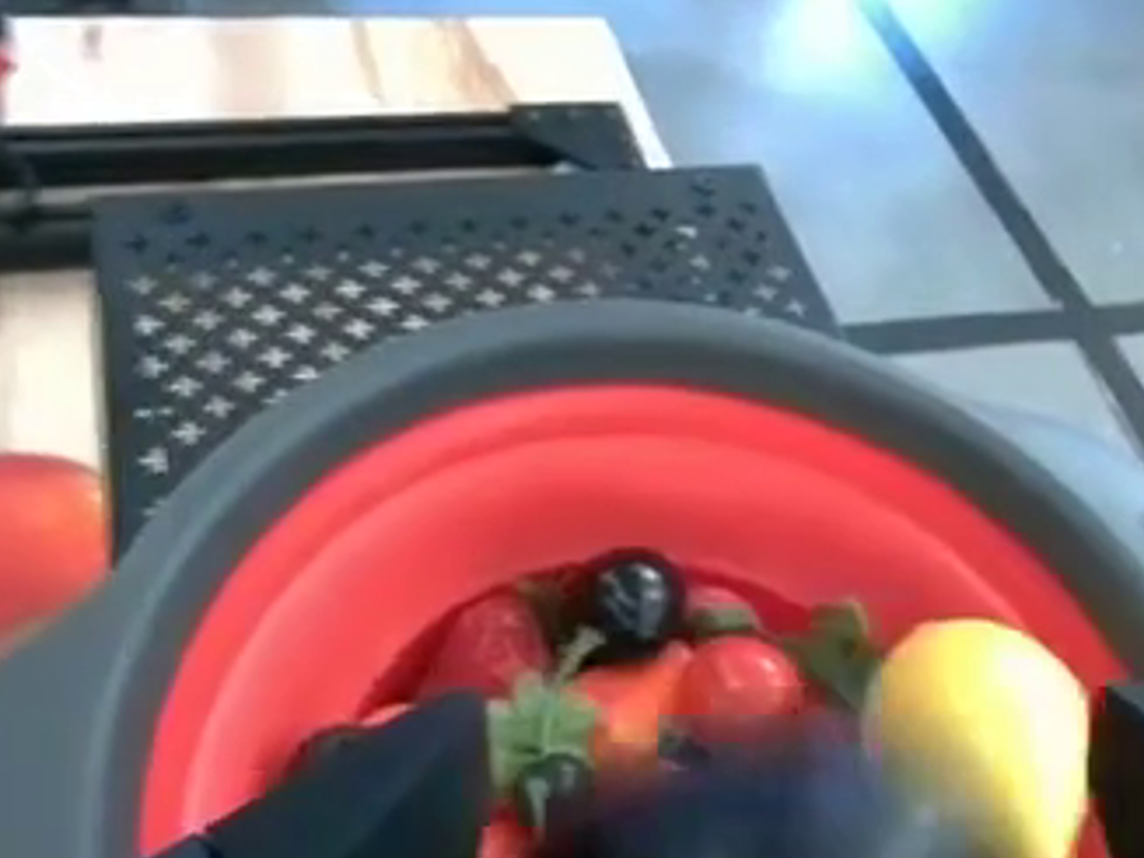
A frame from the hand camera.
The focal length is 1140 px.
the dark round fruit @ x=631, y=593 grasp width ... 0.9 inches
